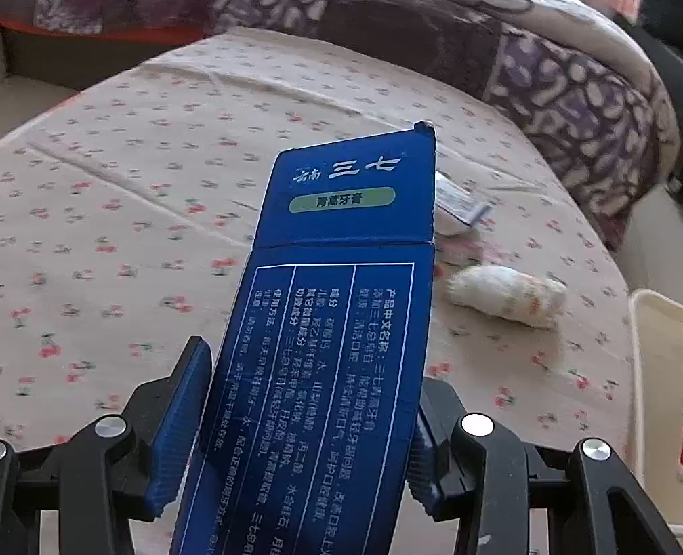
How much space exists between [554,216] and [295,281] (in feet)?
1.10

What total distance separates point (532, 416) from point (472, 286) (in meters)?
0.09

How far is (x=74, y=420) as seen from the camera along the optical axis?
18.4 cm

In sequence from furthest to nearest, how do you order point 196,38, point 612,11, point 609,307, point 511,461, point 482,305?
point 612,11 > point 196,38 > point 609,307 > point 482,305 > point 511,461

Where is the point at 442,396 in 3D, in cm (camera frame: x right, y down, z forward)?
(2.4, 2.8, 9.3)

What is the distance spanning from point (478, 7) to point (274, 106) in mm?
389

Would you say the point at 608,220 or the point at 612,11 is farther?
the point at 612,11

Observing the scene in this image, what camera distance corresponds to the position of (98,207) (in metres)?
0.28

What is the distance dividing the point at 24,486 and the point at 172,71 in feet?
1.60

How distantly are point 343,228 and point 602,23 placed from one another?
69.2 centimetres

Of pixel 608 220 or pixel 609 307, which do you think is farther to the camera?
pixel 608 220

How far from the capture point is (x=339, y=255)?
107 millimetres

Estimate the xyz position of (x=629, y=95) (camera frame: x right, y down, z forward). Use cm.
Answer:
(43.3, -25.0, 46.3)

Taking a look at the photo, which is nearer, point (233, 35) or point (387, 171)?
point (387, 171)

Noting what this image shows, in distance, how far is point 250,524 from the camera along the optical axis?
0.08 meters

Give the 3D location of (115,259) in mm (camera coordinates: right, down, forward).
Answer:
(-154, -10, 257)

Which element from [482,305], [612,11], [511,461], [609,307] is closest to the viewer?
[511,461]

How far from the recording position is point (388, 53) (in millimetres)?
529

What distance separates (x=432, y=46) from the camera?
0.51m

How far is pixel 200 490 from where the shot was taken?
88mm

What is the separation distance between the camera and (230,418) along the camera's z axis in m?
0.10

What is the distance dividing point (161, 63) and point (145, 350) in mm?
387

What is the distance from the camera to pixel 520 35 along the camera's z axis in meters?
0.49
